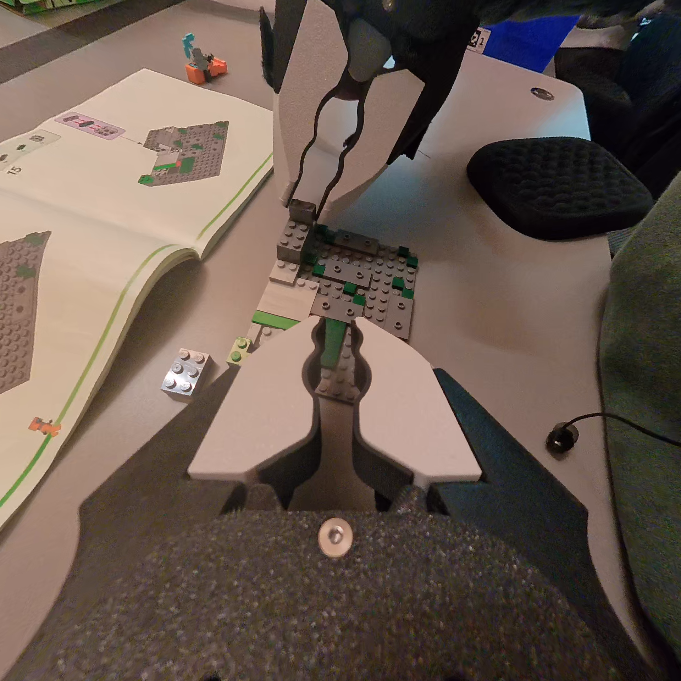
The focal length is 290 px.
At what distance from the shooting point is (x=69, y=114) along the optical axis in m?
0.242

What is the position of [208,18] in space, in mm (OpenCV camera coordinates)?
(-172, -419, 371)

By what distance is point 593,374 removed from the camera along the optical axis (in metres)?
0.198

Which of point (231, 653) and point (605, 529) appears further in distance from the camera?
point (605, 529)

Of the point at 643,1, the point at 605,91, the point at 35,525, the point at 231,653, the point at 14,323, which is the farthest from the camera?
the point at 605,91

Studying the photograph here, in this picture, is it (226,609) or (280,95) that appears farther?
(280,95)

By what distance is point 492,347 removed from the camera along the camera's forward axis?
197 millimetres

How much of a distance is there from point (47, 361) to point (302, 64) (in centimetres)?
19.6

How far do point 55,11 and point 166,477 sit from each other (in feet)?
1.837

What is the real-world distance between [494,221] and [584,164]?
0.133 metres

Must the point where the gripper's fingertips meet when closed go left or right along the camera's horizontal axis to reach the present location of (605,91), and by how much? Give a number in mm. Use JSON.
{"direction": "right", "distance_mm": 553}

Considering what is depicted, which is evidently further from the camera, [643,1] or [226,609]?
[643,1]

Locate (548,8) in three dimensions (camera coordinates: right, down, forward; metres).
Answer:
(0.143, -0.228, 0.196)

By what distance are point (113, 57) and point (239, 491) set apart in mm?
457

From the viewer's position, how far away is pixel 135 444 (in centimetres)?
14.0

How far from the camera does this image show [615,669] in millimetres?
39

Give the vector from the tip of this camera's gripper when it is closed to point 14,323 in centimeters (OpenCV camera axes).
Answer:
(-16.3, 0.0, 0.0)

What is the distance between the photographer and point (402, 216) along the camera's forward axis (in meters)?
0.246

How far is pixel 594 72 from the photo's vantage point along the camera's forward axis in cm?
64.2

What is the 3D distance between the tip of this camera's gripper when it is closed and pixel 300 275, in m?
0.069

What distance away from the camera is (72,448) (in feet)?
0.445

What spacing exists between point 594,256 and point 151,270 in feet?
1.142

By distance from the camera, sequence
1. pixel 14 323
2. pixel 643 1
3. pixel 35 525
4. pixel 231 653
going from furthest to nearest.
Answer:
pixel 643 1
pixel 14 323
pixel 35 525
pixel 231 653

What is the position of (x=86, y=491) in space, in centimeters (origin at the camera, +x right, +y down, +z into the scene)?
(-11.4, 6.8, 12.9)

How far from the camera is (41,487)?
0.127 metres

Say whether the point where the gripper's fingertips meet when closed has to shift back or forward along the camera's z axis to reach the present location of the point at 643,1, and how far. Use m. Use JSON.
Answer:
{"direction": "forward", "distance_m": 0.064}

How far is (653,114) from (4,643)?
3.367 feet
